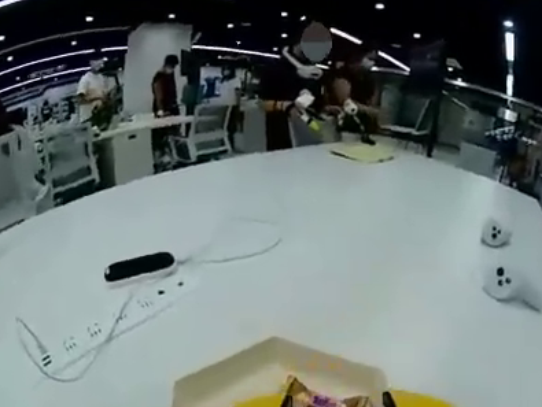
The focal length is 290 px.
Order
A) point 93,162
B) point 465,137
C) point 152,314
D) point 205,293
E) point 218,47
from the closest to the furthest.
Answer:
point 152,314 → point 205,293 → point 93,162 → point 465,137 → point 218,47

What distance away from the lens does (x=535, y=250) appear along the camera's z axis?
1.747 ft

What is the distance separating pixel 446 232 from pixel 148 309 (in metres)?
0.633

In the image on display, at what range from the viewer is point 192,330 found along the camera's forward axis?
1.025 ft

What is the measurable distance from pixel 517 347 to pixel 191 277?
49.0 centimetres

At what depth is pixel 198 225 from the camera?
22.67 inches

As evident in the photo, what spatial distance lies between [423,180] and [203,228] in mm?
885

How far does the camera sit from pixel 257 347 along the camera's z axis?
255 millimetres

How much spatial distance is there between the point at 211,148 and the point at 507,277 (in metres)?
2.812

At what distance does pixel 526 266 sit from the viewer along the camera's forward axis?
454 mm

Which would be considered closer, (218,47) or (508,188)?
(508,188)

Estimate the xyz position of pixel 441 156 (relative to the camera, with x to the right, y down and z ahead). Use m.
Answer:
(2.727, -0.881, 4.171)

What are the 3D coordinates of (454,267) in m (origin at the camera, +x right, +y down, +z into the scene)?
(0.336, 0.110, 0.447)

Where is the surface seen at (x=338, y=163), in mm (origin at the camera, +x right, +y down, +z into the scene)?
(262, -163, 1133)

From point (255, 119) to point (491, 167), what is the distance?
396.8cm

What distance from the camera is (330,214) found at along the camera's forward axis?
64.3cm

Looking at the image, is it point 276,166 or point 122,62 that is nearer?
point 276,166

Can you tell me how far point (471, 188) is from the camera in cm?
104.3

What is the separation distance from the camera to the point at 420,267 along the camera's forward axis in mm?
448

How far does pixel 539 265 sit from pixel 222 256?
713mm

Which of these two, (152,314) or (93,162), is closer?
(152,314)

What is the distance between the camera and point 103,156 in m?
2.358

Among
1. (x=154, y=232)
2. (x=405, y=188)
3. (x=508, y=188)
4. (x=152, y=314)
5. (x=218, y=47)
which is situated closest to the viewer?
(x=152, y=314)
